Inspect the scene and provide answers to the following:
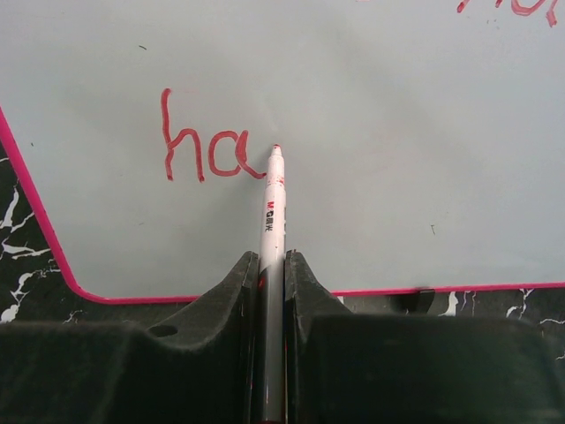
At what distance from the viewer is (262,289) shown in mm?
131

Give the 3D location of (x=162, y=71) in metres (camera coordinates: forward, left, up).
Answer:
(0.166, 0.051, 0.060)

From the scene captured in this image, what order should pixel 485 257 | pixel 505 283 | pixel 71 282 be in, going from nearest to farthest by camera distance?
pixel 71 282, pixel 485 257, pixel 505 283

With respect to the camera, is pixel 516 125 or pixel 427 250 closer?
pixel 516 125

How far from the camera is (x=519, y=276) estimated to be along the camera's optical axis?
296 millimetres

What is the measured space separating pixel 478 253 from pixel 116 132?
0.246m

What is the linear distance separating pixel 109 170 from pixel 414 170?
6.45 inches

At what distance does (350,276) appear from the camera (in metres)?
0.275

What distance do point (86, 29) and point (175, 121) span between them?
0.162ft

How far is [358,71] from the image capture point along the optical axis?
0.175 meters

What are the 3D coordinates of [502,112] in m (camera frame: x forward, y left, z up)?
(0.195, -0.115, 0.052)

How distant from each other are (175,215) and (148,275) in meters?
0.056

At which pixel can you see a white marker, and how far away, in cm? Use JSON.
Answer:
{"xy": [273, 203], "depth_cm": 16.6}

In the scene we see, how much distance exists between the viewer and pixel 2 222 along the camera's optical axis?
286 mm

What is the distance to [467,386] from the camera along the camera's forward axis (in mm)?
30

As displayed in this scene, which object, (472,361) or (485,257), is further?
(485,257)

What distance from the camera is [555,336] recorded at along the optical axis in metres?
0.336

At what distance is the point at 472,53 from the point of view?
173 millimetres
